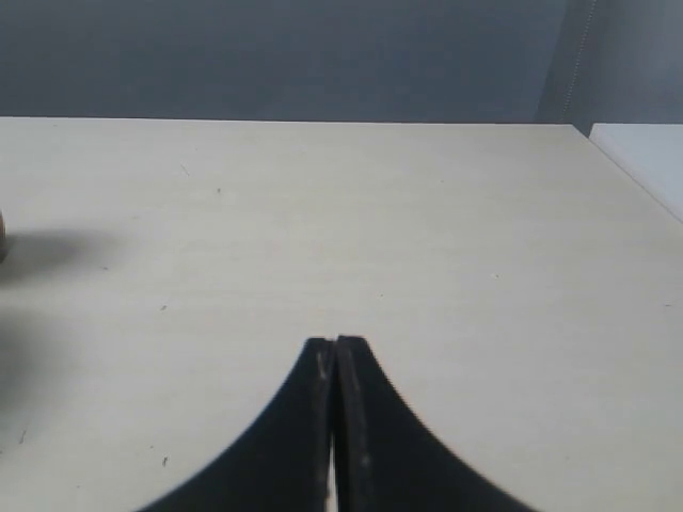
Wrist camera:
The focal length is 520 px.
Roughly how far is the surface at [102, 458] from the surface at [106, 217] in the actual scene in millimetres? Return JSON.
Answer: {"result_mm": 249}
I need to know which is nearer the camera, the surface at [102, 458] or the surface at [356, 484]. Return JSON.
Answer: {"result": "surface at [356, 484]"}
Say which is nearer to the lens: the surface at [473, 323] or the surface at [194, 33]. Return JSON.
Answer: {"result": "surface at [473, 323]"}
Depth check: which is nearer the camera, the surface at [287, 460] or the surface at [106, 217]? Return JSON.
Answer: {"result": "surface at [287, 460]"}
What is the depth value of the surface at [543, 193] in millimetres? Return JSON.
Answer: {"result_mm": 540}
